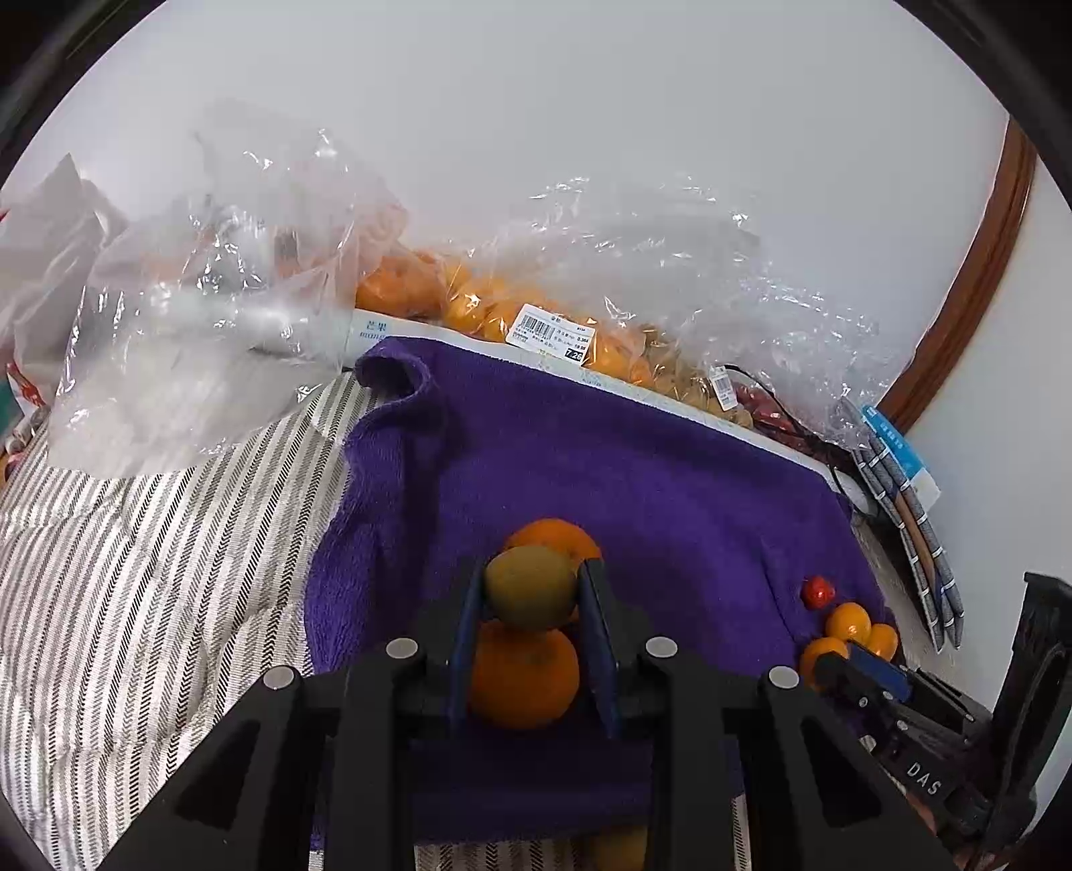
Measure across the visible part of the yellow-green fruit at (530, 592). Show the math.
Actual size ≈ 2.5 cm
Edge pixels: (530, 545), (530, 630)
Apparent size = 630 − 545 = 85 px
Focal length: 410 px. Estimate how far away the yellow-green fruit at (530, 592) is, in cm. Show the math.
Distance from the camera = focal length × actual size / apparent size = 410 × 2.5 / 85 = 12.1 cm
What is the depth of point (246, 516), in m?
0.143
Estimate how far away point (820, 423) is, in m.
0.324
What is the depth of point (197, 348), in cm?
17.8
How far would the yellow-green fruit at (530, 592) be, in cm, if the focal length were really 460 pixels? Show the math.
Distance from the camera = focal length × actual size / apparent size = 460 × 2.5 / 85 = 13.5 cm
